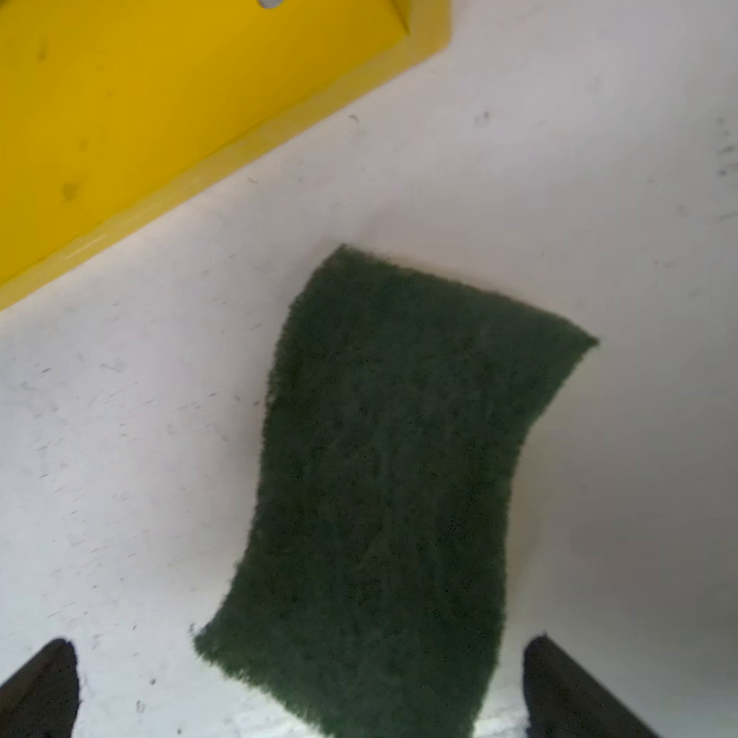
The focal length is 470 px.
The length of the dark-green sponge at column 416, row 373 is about 114 mm.
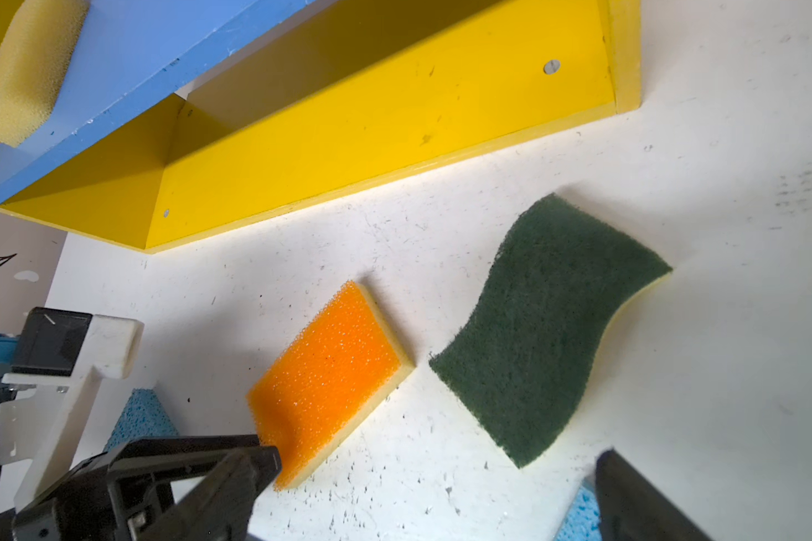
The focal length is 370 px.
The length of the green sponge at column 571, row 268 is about 109 mm.
